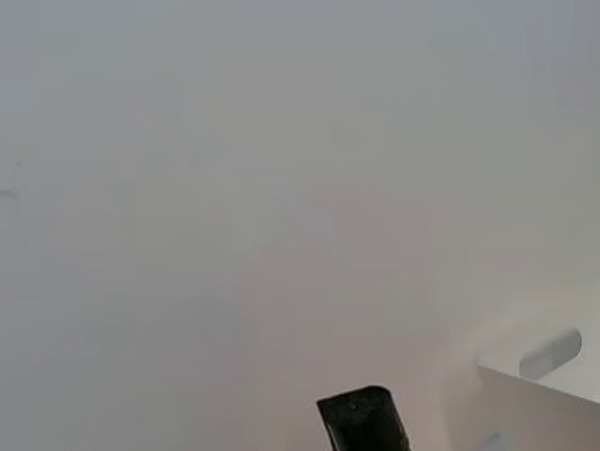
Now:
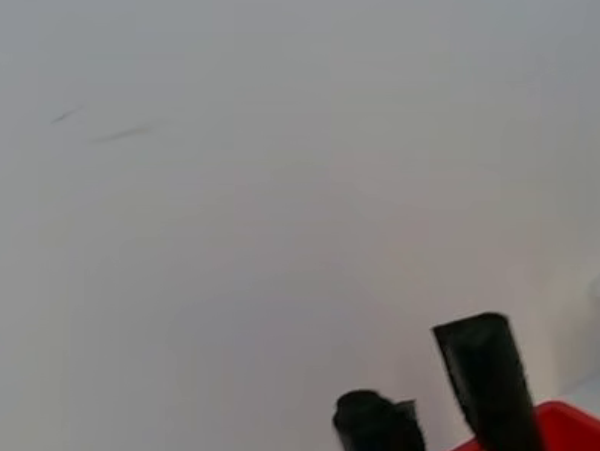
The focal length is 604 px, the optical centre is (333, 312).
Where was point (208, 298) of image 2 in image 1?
[79, 371]
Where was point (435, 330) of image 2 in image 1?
[320, 405]
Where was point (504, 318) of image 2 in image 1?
[387, 392]
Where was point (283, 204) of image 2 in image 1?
[163, 272]
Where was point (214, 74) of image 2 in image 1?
[91, 137]
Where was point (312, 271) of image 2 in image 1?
[194, 341]
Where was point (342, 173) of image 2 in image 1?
[227, 241]
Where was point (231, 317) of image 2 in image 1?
[104, 391]
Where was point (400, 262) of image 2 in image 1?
[288, 332]
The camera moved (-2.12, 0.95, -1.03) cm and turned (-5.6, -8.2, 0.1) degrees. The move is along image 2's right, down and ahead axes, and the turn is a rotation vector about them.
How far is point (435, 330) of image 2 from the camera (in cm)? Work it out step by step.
Same point in image 1: (320, 405)
Lens distortion: small
With the camera's turn undone = (320, 405) rotated by (5.6, 8.2, -0.1) degrees = (407, 346)
Parallax in x = 407 - 435 = -28 px
Pixels from centre = 407 - 333 = 74 px
Depth = (focal length * move right - pixels from centre * move ahead) / parallax = (604 * (-2.12) - 74 * (-1.03)) / (-28) = (-1280.48 - (-76.22)) / (-28) = -1204.26 / (-28) = 43.0 cm
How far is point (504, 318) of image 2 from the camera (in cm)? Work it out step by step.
Same point in image 1: (387, 392)
Lens distortion: small
With the camera's turn undone = (387, 392) rotated by (5.6, 8.2, -0.1) degrees = (475, 333)
Parallax in x = 475 - 504 = -29 px
Pixels from centre = 475 - 333 = 142 px
Depth = (focal length * move right - pixels from centre * move ahead) / parallax = (604 * (-2.12) - 142 * (-1.03)) / (-29) = (-1280.48 - (-146.26)) / (-29) = -1134.22 / (-29) = 39.1 cm
